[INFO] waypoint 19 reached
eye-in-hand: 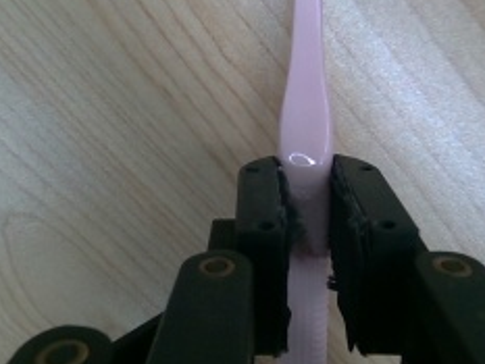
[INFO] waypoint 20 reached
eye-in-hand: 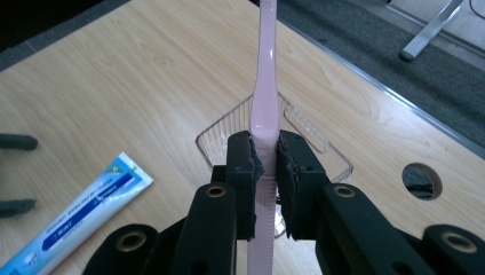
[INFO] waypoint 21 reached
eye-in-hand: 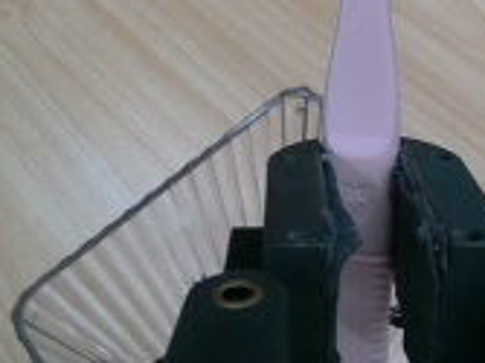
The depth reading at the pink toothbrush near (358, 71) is 3.8 inches.
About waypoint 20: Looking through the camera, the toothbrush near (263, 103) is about 3.8 inches away.
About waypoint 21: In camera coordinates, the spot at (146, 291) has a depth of 10.2 inches.
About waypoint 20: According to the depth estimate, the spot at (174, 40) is 16.5 inches from the camera.
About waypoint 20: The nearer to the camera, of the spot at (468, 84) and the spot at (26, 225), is the spot at (26, 225).
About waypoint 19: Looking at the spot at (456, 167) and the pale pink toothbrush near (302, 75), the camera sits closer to the pale pink toothbrush near (302, 75).
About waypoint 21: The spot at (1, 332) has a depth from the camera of 10.1 inches.
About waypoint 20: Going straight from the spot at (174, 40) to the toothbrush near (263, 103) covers 14.7 inches.
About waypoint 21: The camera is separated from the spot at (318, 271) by 3.0 inches.
